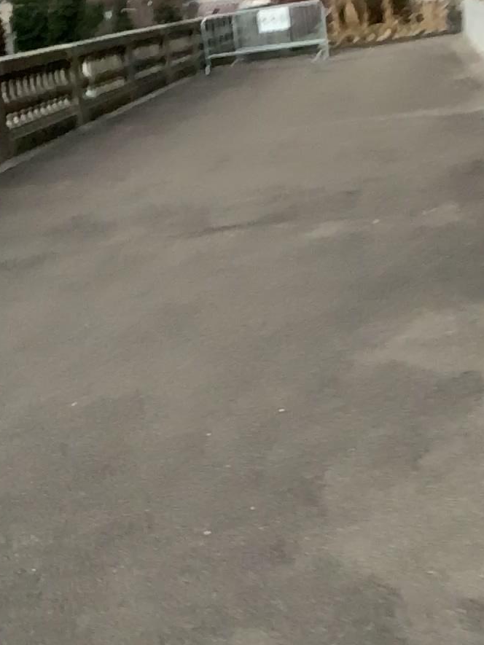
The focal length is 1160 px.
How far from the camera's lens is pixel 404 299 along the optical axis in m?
4.89

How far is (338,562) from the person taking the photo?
115 inches

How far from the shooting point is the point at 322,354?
4413 mm

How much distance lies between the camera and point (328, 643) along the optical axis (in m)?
2.58

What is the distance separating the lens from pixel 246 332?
4798mm

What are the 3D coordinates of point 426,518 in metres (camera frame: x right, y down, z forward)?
(0.49, 0.52, 3.08)

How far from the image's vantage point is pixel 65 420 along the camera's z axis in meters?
4.12

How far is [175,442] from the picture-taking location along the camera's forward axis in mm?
3805

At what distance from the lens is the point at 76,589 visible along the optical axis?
295 cm

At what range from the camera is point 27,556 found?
3153 mm
